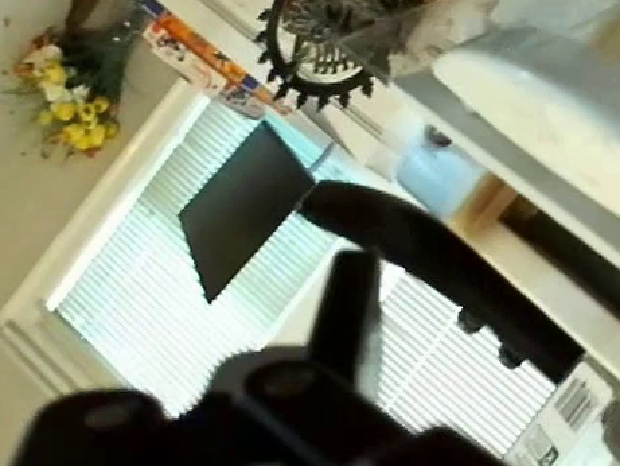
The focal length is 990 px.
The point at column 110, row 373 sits 110.8 inches from the camera.
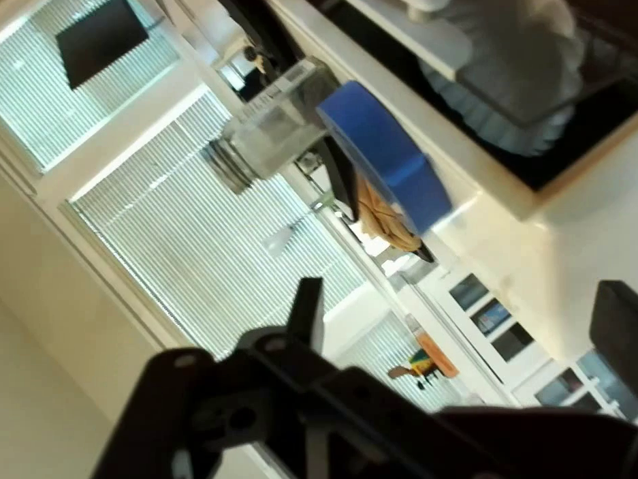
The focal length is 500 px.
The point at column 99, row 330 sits 96.9 inches from the camera.
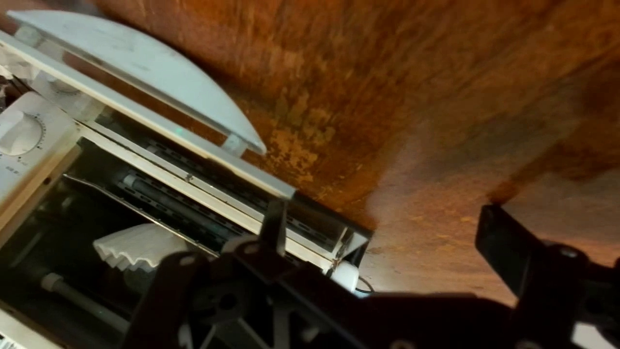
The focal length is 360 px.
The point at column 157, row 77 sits 6.2 inches from the camera.
